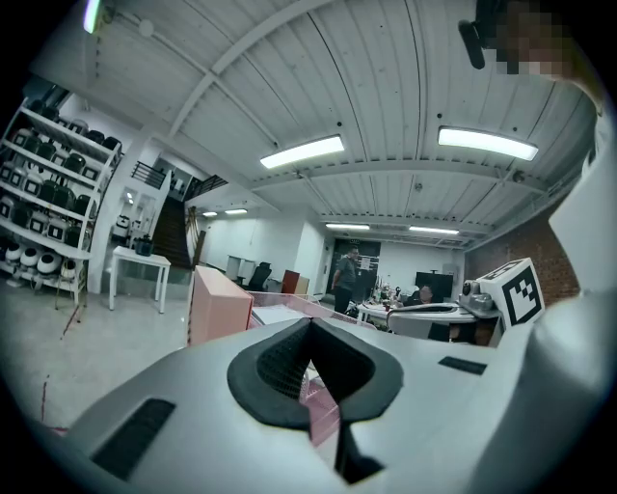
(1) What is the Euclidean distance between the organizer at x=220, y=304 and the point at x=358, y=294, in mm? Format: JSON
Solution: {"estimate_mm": 4867}
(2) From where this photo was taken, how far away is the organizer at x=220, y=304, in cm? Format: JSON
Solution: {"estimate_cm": 16.4}
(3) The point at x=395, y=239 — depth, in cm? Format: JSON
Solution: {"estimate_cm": 425.1}
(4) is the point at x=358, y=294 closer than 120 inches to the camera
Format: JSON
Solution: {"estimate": false}
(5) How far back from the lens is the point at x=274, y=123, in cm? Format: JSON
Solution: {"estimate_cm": 159.4}
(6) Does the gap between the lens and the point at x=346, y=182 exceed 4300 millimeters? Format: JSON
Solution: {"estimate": false}
